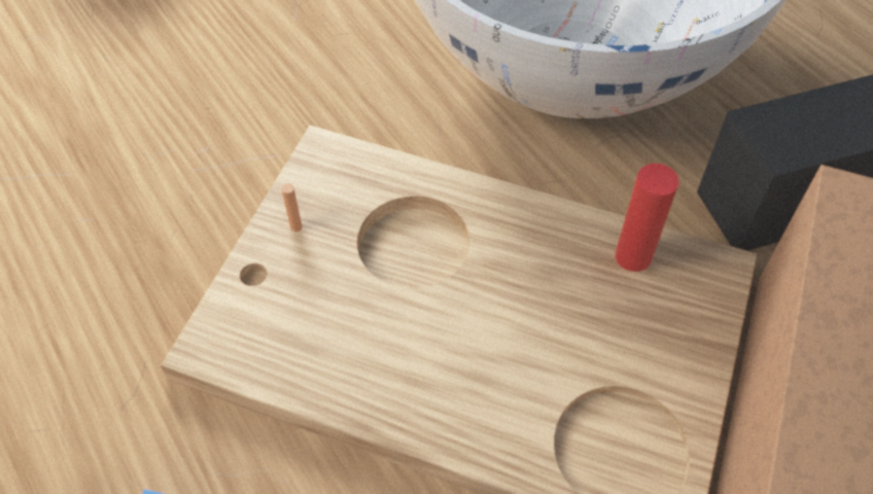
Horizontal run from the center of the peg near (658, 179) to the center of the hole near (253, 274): 6.1 inches
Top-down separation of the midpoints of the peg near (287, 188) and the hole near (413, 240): 2.0 inches
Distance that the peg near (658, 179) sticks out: 2.0 inches
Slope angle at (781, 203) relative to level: 90°
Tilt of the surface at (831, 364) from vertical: 90°
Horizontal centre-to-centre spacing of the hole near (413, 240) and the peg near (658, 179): 3.6 inches
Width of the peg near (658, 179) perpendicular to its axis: 0.6 inches
